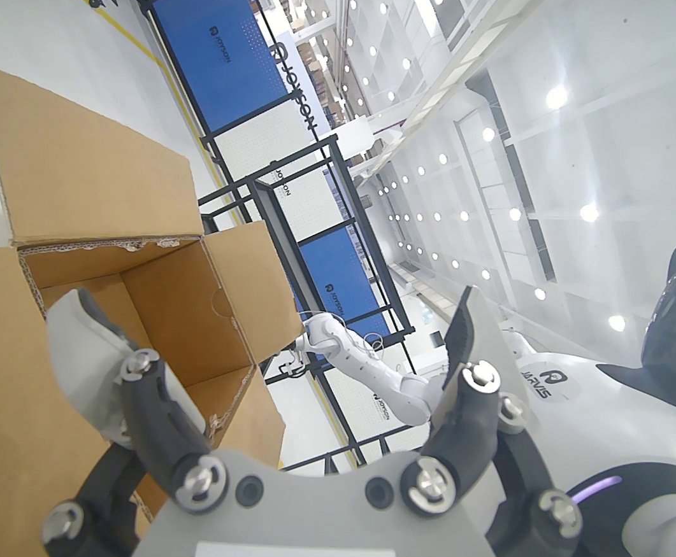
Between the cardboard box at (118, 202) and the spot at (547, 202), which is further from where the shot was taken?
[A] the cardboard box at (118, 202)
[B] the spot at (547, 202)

B

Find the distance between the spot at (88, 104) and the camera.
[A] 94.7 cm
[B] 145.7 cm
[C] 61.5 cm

B

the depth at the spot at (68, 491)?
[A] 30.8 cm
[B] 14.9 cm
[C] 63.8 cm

B

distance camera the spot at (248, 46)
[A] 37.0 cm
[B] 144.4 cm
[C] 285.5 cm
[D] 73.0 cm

C

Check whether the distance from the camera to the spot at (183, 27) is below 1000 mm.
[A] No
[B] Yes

A

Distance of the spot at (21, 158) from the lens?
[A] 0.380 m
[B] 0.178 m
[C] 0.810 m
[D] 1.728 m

B

